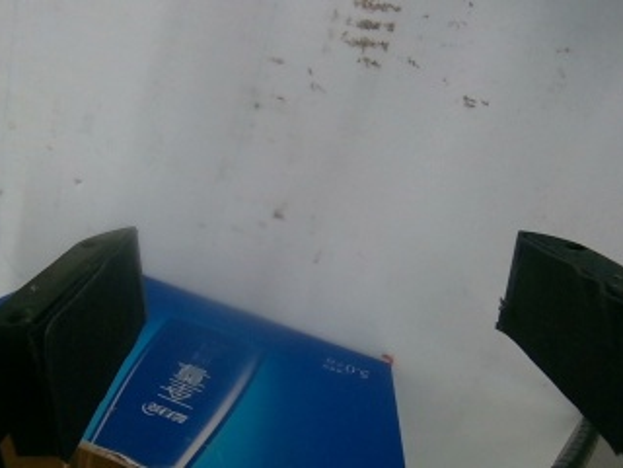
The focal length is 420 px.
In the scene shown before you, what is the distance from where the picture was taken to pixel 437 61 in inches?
10.60

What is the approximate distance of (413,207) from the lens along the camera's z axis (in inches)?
11.50

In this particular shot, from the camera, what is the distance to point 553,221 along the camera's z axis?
28.8 cm

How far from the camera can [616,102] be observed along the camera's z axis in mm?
268

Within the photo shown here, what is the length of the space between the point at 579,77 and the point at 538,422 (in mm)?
242

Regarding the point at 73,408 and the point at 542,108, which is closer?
the point at 73,408

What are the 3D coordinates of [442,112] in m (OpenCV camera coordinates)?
(0.084, -0.078, 0.276)

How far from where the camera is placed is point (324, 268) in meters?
0.308

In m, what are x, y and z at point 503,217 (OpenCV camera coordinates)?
(0.127, -0.011, 0.289)

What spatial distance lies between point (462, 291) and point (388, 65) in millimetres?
161

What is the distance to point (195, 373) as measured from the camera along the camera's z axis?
233 mm

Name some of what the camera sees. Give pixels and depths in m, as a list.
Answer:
- blue carton [259,390]: 0.238 m

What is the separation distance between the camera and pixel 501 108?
273 millimetres

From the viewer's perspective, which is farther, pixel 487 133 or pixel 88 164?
pixel 88 164

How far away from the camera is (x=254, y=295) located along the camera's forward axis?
31.8 centimetres

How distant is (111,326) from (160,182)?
0.241 meters

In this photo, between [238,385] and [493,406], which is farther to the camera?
[493,406]

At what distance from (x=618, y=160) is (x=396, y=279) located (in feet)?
0.511
